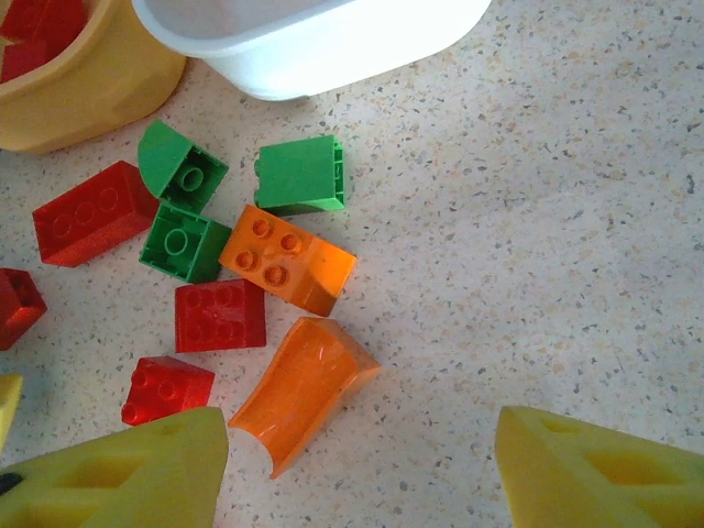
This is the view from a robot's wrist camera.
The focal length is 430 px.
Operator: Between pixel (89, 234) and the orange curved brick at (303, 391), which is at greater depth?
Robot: pixel (89, 234)
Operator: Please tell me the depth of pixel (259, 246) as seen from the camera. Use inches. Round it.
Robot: 8 inches
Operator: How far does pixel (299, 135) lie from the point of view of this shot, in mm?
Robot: 221 millimeters
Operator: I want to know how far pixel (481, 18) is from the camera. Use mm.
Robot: 203 millimeters
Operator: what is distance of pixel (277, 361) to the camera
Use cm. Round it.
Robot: 17 centimeters
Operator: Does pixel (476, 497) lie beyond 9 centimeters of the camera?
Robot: yes
